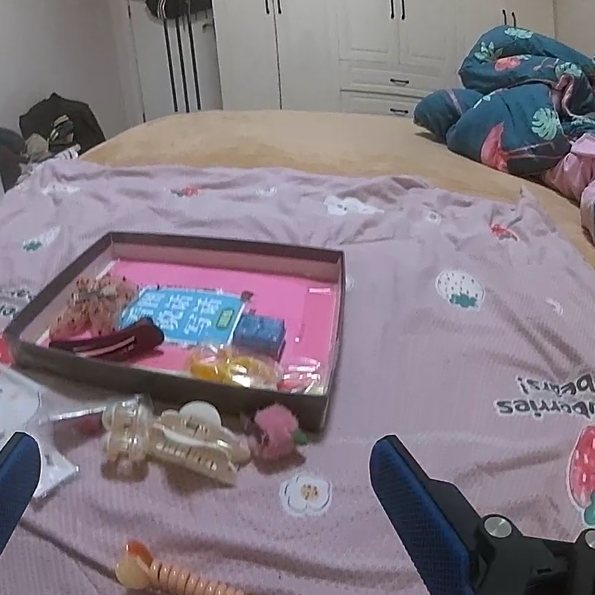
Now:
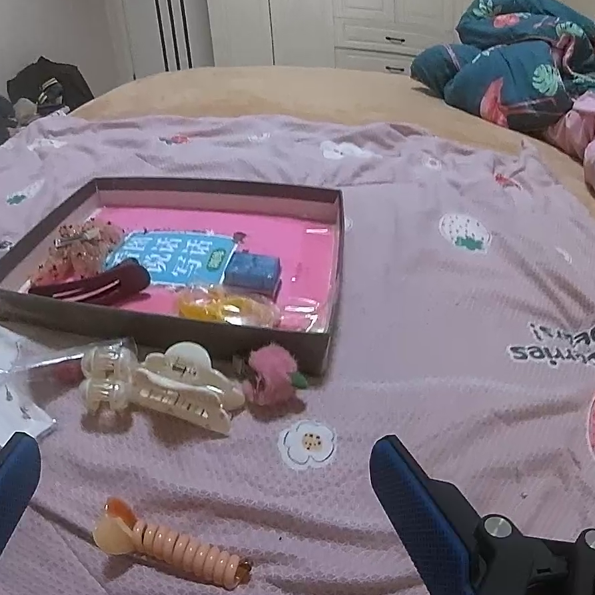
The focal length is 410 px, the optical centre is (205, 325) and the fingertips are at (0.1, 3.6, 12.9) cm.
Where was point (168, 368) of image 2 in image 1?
[181, 425]
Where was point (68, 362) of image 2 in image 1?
[90, 416]
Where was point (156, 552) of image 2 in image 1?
[170, 586]
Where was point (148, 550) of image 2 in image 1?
[163, 585]
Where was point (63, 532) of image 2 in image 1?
[85, 568]
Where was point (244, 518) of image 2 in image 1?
[248, 559]
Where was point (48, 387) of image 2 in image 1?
[71, 437]
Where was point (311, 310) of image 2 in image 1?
[312, 369]
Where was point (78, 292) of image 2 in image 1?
[96, 346]
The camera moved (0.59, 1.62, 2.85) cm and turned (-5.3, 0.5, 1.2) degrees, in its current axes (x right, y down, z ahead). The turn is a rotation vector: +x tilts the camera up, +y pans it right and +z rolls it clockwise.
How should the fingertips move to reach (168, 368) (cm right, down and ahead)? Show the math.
In image 1: (181, 425)
Lens distortion: too large to triangulate
Estimated depth ≈ 24.6 cm
Right of the camera = (x - centre x) · depth / focal length = (168 - 205) · 24.6 / 410 = -2.2 cm
Down from the camera = (y - centre y) · depth / focal length = (368 - 325) · 24.6 / 410 = 2.6 cm
Offset = (right, down, depth) - fingertips = (-2.2, 2.6, 24.6) - (0.1, 3.6, 12.9) = (-2.3, -1.0, 11.7) cm
Would the fingertips close on that exact spot? no
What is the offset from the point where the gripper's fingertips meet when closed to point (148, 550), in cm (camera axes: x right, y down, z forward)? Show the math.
In image 1: (163, 585)
Lens distortion: too large to triangulate
Estimated depth ≈ 18.1 cm
Right of the camera ≈ -2.8 cm
Down from the camera ≈ 11.2 cm
Offset = (right, down, depth) - fingertips = (-2.8, 11.2, 18.1) - (0.1, 3.6, 12.9) = (-2.9, 7.6, 5.2) cm
Would the fingertips close on that exact spot? no
